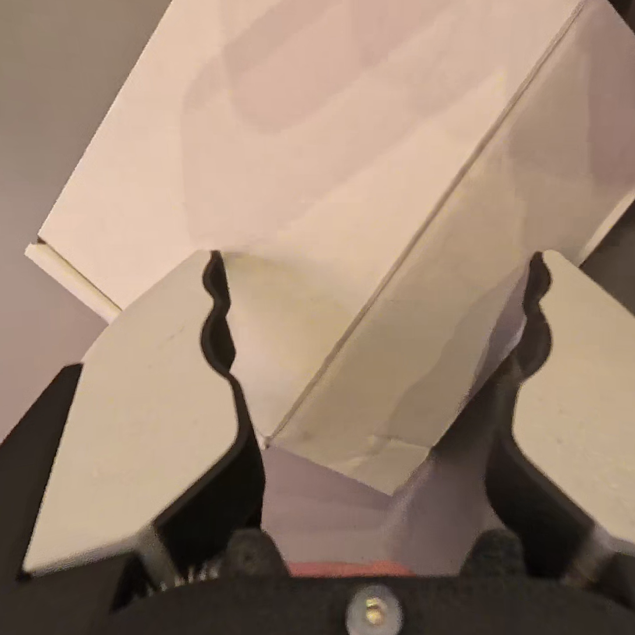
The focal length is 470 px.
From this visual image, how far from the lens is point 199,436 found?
0.077 m

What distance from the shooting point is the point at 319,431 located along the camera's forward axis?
0.142 m

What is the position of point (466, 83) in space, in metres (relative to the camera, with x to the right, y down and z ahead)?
(0.040, -0.062, 0.116)

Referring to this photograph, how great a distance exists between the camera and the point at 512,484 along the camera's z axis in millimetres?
68

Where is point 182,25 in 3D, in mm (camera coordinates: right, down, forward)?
(-39, -89, 144)

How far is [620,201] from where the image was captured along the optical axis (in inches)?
4.93

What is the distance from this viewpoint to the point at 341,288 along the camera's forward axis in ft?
0.430

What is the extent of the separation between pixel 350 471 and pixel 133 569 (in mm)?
94

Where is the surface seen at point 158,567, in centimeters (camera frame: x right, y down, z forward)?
(-2.0, 3.2, 6.7)

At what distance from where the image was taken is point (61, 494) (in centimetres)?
7.1

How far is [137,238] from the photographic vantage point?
0.154m

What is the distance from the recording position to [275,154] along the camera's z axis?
136 mm

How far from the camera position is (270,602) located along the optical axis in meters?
0.053
